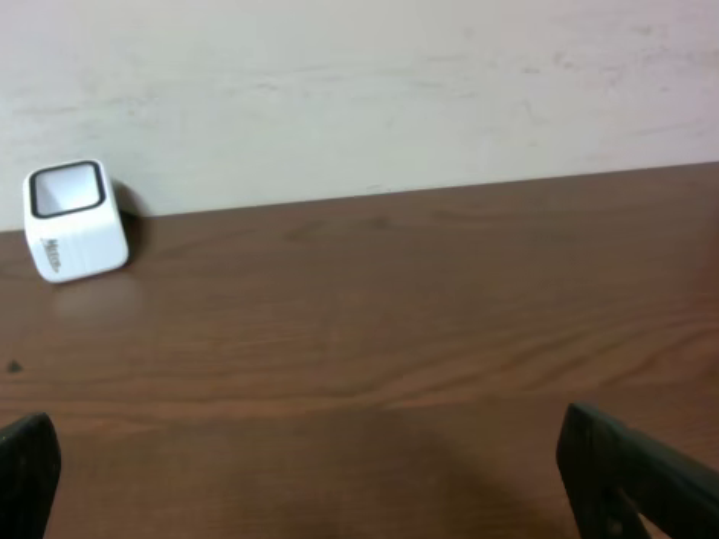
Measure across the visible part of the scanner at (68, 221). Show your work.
True span ≈ 8.7 cm
Edges: (25, 232), (118, 209)
Span in pixels = sqrt((118 - 25)^2 + (232 - 209)^2) = 96 px
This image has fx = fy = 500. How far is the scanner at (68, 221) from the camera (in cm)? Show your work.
Distance = focal length * true span / span in pixels = 500 * 8.7 / 96 = 45.3 cm
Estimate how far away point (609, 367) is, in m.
0.321
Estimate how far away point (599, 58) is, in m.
0.528
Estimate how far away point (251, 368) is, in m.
0.354
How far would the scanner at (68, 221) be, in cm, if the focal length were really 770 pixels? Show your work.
Distance = focal length * true span / span in pixels = 770 * 8.7 / 96 = 69.8 cm
